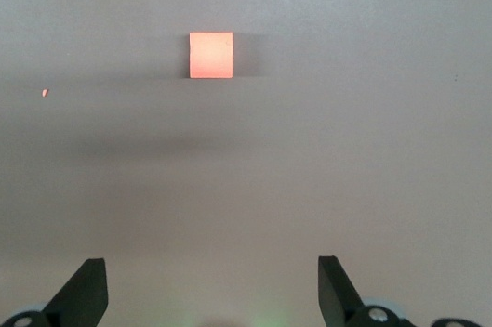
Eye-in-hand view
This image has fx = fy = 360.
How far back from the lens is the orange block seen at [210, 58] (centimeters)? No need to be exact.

50 centimeters

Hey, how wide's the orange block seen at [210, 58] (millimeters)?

58 millimeters

